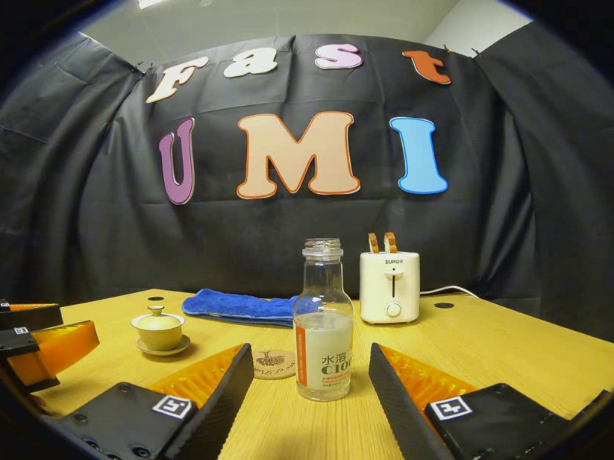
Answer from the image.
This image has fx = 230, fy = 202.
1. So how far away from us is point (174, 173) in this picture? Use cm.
67.3 cm
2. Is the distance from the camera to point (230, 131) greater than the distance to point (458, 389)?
yep
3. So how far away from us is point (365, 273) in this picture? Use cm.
47.6 cm
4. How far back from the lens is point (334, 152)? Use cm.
62.5 cm
